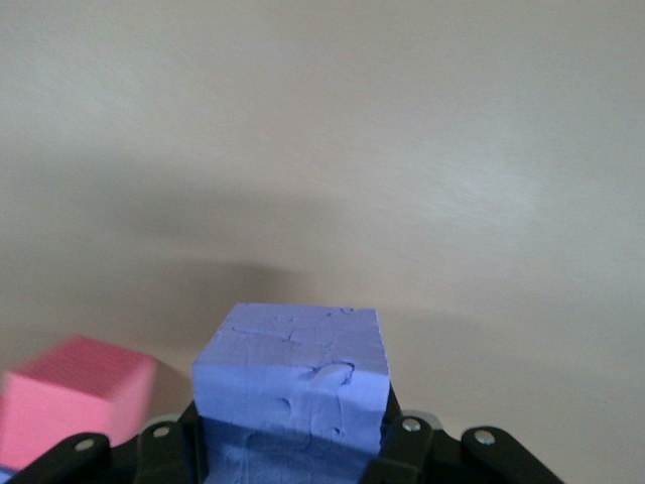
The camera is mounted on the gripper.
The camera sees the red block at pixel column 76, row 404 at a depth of 0.223 m.
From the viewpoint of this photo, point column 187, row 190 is 0.266 m away.
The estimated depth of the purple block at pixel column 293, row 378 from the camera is 0.119 m.
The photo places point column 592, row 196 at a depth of 0.264 m.
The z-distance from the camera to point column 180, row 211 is 0.268 m.
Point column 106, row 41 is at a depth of 0.253 m.
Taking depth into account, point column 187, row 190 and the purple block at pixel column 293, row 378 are 0.186 m apart.
